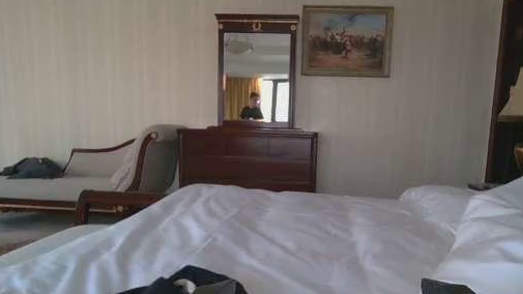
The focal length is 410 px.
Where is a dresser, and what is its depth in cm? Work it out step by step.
Pixel: (249, 157)
Edges: (179, 154), (316, 161)
Span in pixels = √((316 − 179)² + (161 − 154)²) = 137 px
Real span ≈ 114.5 cm
Depth = focal length × real span / span in pixels = 410 × 114.5 / 137 = 342.7 cm
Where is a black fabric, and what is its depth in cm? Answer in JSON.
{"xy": [30, 167], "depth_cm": 361.6}
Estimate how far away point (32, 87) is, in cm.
386.6
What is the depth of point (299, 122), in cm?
380.4
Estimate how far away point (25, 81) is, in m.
3.859
